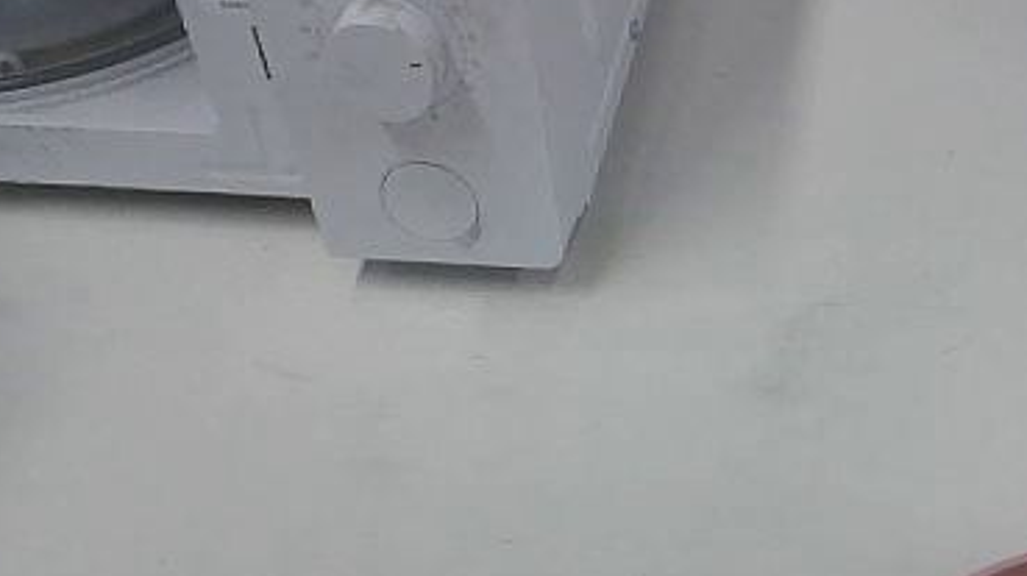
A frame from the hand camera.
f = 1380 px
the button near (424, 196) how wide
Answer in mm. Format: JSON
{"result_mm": 36}

